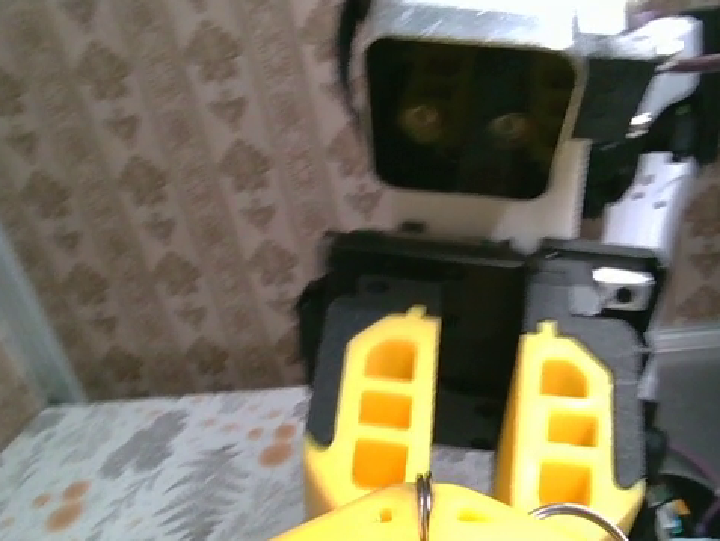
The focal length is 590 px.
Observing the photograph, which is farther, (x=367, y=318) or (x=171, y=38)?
(x=171, y=38)

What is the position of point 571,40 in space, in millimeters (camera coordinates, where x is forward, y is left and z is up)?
(107, -39, 42)

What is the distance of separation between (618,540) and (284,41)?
0.672m

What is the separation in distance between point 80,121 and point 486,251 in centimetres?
74.4

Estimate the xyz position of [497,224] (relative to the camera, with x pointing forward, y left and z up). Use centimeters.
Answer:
(16.5, -3.9, 1.3)

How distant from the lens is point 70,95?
75.7 centimetres

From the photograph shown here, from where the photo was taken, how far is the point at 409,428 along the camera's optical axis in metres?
0.119

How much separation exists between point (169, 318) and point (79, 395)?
0.759 ft

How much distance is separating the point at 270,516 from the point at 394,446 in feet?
1.774

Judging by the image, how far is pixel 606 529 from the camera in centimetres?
10.4

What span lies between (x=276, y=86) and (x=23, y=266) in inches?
18.46

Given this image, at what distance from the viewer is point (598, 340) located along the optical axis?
5.19 inches

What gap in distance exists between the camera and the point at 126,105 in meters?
0.750

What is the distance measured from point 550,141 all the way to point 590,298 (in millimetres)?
41

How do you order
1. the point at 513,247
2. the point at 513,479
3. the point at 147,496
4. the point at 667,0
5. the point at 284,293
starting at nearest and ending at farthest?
the point at 513,479, the point at 513,247, the point at 667,0, the point at 147,496, the point at 284,293

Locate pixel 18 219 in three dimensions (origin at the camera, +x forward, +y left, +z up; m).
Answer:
(0.846, 0.465, 0.068)

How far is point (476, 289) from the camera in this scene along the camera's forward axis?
5.99 inches

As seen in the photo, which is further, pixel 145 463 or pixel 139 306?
pixel 139 306

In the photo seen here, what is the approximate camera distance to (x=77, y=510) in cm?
67.6

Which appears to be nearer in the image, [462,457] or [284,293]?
[462,457]

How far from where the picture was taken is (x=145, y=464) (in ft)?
2.377

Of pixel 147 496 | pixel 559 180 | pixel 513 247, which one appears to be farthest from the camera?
pixel 147 496

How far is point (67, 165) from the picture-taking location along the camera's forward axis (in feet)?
2.619
